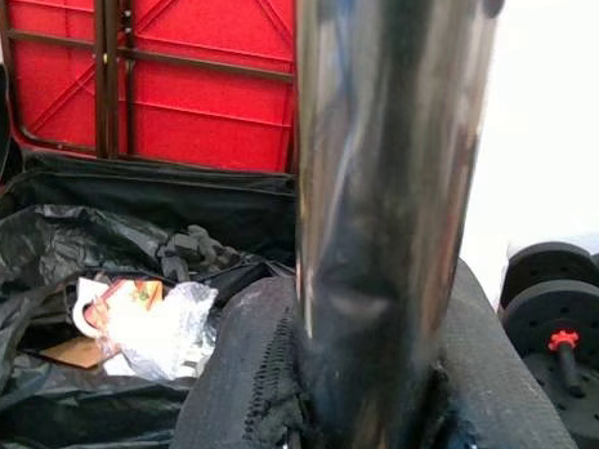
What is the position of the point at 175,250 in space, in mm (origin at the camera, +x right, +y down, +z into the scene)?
(-187, 40, 788)

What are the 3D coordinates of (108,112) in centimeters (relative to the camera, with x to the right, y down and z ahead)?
(-38.0, -22.1, 104.4)

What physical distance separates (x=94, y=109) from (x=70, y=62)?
0.117 meters

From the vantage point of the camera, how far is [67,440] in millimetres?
588

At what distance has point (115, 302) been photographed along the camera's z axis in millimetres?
762

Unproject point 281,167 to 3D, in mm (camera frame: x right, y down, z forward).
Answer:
(-39, -121, 1128)

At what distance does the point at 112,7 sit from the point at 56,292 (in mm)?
562

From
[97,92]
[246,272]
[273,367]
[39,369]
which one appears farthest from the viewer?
[97,92]

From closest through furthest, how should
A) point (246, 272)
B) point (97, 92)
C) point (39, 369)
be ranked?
point (39, 369) → point (246, 272) → point (97, 92)

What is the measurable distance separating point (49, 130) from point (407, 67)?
1210 millimetres

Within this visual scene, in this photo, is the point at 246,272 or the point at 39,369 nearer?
the point at 39,369

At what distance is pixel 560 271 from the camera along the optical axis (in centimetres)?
108.5

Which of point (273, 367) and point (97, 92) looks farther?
point (97, 92)

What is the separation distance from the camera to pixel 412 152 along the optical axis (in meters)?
0.072

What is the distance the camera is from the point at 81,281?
0.775m

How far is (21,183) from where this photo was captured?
814 millimetres

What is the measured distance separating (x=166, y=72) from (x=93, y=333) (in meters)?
0.568

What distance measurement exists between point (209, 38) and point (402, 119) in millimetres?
1041

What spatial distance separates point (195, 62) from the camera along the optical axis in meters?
1.051

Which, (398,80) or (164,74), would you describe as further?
(164,74)

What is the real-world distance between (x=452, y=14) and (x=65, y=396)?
611 millimetres

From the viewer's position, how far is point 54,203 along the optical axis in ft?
2.755

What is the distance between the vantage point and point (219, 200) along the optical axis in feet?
2.838
